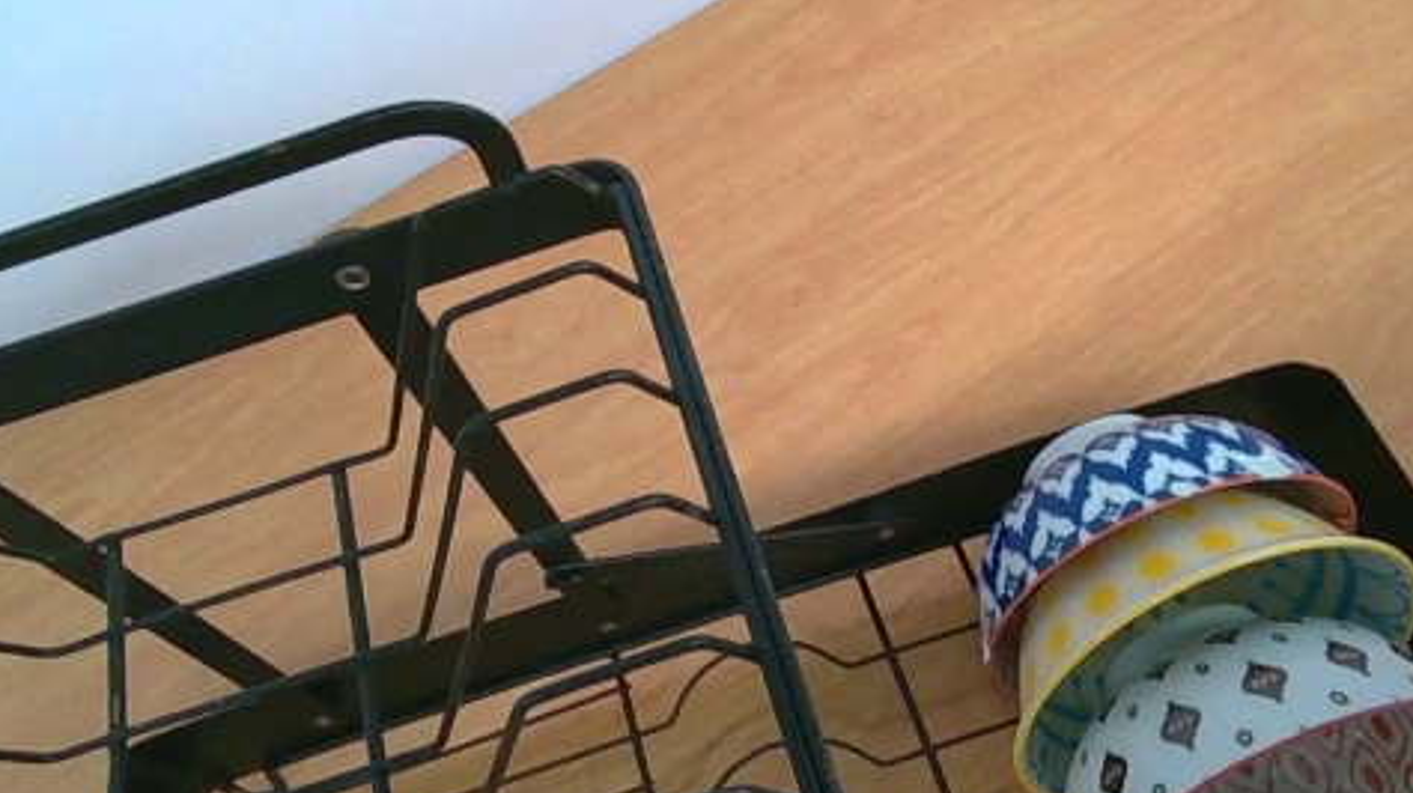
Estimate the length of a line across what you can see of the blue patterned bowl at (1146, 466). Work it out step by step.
True span ≈ 9.2 cm
Opposite edges: (978, 589), (1284, 448)
Apparent span = √((1284 - 978)² + (589 - 448)²) = 337 px
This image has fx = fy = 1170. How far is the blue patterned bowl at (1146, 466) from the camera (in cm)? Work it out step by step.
Distance from the camera = focal length × true span / apparent span = 1170 × 9.2 / 337 = 31.9 cm
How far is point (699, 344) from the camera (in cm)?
49.1
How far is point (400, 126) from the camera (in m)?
0.184
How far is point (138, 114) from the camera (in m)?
0.470
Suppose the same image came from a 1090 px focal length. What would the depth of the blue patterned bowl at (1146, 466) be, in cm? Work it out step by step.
Distance from the camera = focal length × true span / apparent span = 1090 × 9.2 / 337 = 29.8 cm
